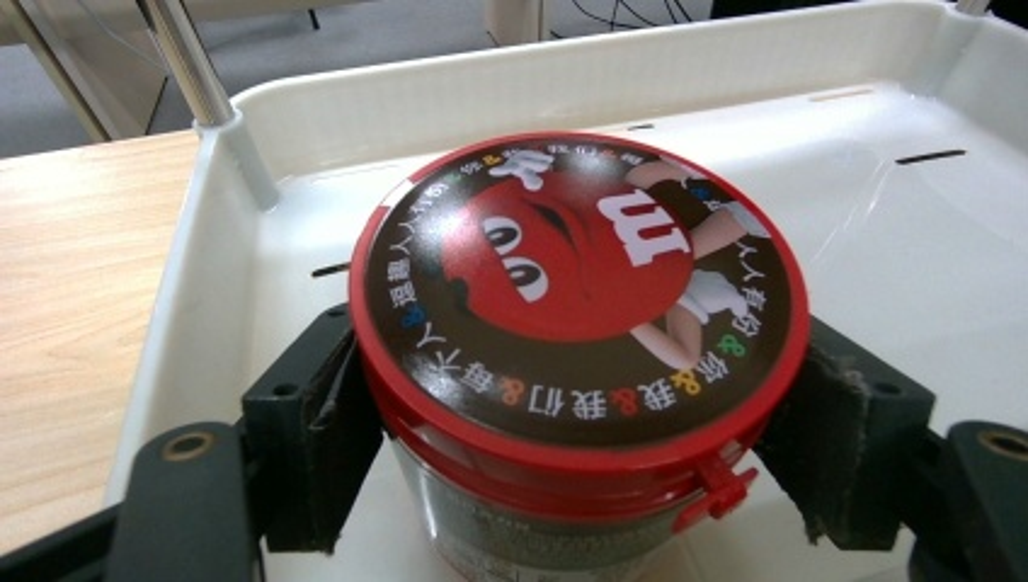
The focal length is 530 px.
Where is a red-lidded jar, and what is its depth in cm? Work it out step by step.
Position in the image: (580, 297)
Edge pixels: (389, 426), (793, 263)
Apparent size = √((793 - 389)² + (426 - 263)²) = 436 px
Physical size ≈ 6.0 cm
Depth = focal length × physical size / apparent size = 530 × 6.0 / 436 = 7.3 cm
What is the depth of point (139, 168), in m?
0.289
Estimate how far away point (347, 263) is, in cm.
18.4
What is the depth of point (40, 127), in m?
1.520
